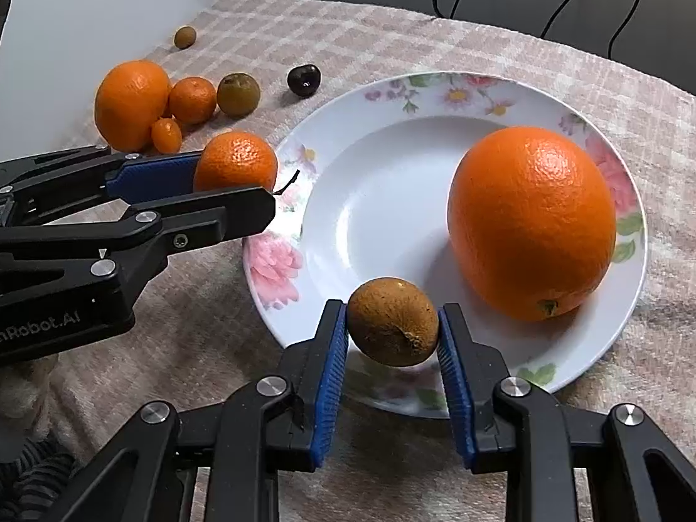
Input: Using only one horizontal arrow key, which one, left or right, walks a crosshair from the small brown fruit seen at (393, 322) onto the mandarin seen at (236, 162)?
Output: left
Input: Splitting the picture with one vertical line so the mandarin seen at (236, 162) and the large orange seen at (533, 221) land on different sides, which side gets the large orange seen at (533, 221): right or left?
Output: right
